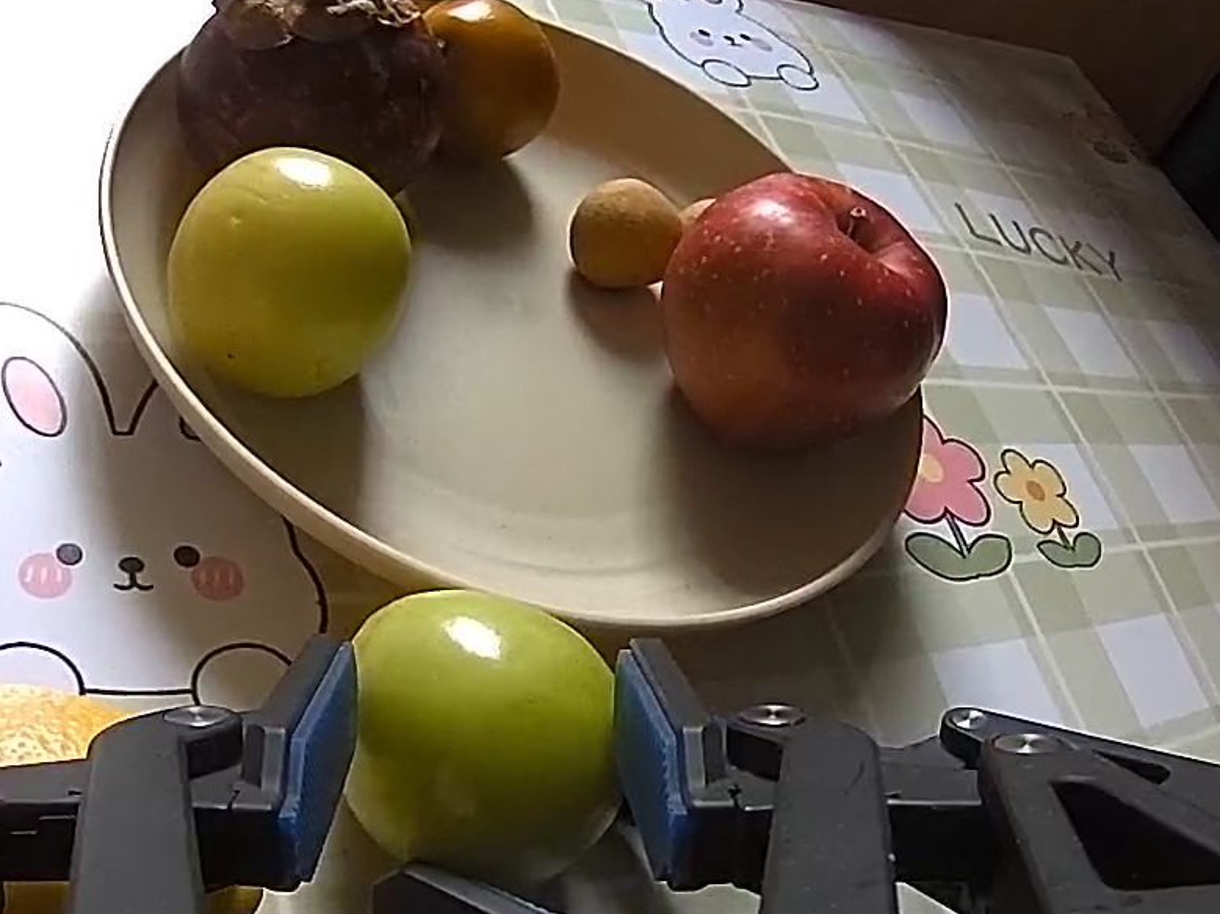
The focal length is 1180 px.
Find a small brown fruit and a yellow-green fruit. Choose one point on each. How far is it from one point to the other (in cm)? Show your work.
Small brown fruit: at (625, 229), depth ≈ 28.0 cm
Yellow-green fruit: at (288, 268), depth ≈ 20.8 cm
Difference in the image plane ≈ 7.2 cm
Depth difference = 28.0 - 20.8 = 7.2 cm
Straight-line distance = sqrt(difference in the image plane^2 + depth difference^2) = sqrt(7.2^2 + 7.2^2) = 10.2 cm
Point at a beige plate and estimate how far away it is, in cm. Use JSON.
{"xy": [505, 492], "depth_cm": 24.0}
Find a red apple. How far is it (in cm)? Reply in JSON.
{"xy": [802, 307], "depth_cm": 23.0}
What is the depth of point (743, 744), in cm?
11.3
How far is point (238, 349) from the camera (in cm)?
21.3
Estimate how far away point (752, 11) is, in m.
0.464
